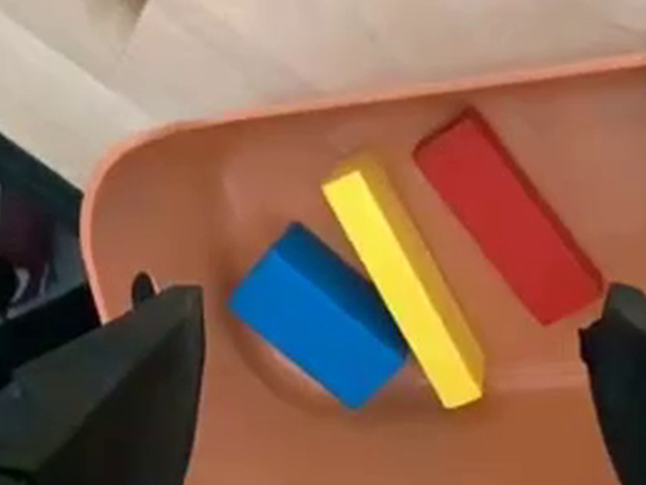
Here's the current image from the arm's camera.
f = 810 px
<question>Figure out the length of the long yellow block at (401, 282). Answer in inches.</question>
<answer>About 3.7 in, I think.</answer>
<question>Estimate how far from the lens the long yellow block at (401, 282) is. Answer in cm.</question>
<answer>Depth: 27.1 cm.</answer>
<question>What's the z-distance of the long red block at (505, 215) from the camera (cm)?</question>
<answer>26.8 cm, roughly.</answer>
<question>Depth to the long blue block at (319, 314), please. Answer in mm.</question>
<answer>It's roughly 278 mm from the lens.</answer>
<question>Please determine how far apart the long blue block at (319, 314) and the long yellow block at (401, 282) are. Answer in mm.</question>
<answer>It's about 31 mm.</answer>
